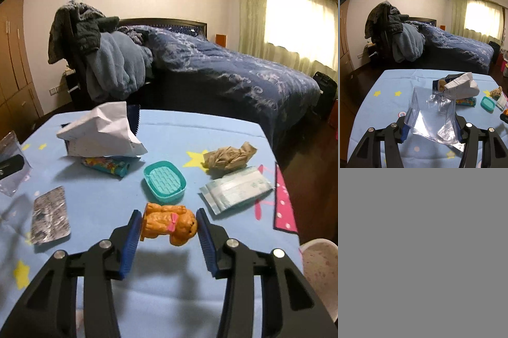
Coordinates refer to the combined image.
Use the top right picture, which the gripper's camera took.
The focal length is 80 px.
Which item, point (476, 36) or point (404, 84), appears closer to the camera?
point (404, 84)

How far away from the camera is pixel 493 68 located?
1.686 metres

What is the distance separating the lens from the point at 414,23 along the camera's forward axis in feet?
2.411

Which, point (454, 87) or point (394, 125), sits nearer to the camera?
point (394, 125)

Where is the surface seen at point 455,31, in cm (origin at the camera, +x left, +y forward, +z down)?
(-122.9, 269.8, -223.2)

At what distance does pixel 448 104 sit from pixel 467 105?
0.126 m

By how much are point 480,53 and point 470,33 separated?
2.772m

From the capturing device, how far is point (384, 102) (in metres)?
0.216

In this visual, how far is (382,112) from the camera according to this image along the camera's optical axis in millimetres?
188

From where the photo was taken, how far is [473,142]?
4.3 cm

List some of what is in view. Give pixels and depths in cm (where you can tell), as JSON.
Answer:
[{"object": "chip bag", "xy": [441, 84], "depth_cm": 20.2}, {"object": "clear plastic bag", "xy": [432, 114]}, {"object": "blue tablecloth", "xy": [385, 98], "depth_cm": 22.9}]

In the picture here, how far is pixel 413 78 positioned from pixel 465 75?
0.616ft

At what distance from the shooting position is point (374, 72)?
140.3cm

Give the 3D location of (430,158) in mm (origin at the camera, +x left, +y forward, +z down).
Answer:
(-9, 105, 140)

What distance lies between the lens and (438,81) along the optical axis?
20.5cm

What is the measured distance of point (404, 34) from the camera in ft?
1.727

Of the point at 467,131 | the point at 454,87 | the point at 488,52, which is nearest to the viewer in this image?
the point at 467,131

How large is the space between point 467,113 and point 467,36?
3351 millimetres
